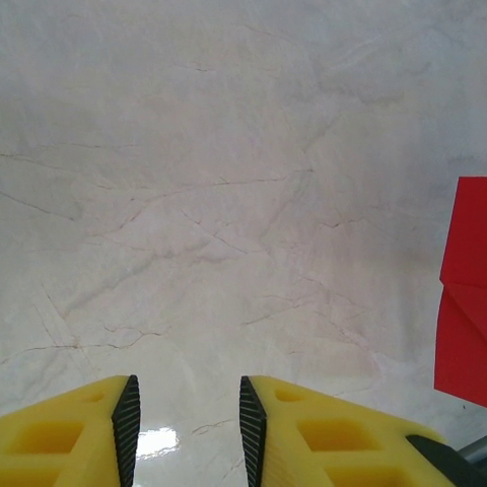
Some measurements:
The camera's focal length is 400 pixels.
[request] how far r the fingers from the red paper at pixel [478, 294]
Measure in cm.
[reply] My estimate: 33.3 cm.
